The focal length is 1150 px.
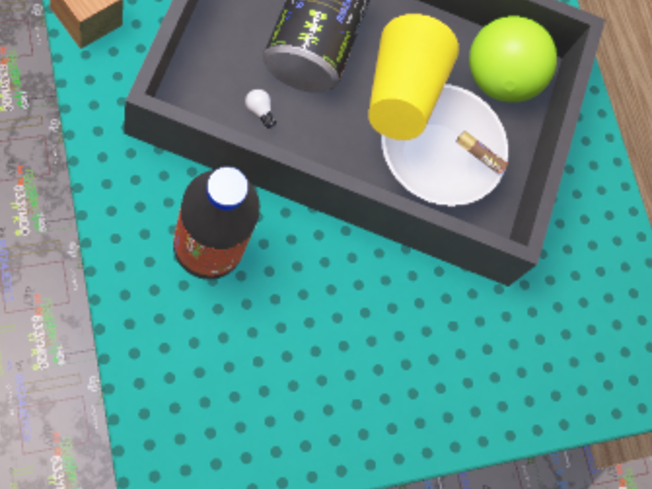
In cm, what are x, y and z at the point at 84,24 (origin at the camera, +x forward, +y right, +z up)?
(101.2, -21.6, 19.7)

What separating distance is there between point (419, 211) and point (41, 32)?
103.3 centimetres

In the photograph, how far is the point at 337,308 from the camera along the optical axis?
3.376 feet

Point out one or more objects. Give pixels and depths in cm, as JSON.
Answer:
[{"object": "block", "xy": [86, 0], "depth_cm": 100.8}, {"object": "can", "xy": [318, 24], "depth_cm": 102.1}]

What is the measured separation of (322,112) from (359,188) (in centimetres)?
12.5

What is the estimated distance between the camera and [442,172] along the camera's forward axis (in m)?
1.079

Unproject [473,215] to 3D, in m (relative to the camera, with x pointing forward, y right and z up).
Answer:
(1.077, 0.138, 0.028)

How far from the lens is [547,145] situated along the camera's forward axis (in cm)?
106.6

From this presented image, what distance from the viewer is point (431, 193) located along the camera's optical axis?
1061 millimetres

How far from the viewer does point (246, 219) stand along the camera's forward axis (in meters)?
0.907

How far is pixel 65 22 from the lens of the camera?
1.044 meters

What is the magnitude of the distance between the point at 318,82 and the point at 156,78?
14.9cm

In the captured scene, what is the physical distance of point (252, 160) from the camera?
99.5 cm

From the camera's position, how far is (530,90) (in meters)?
1.068
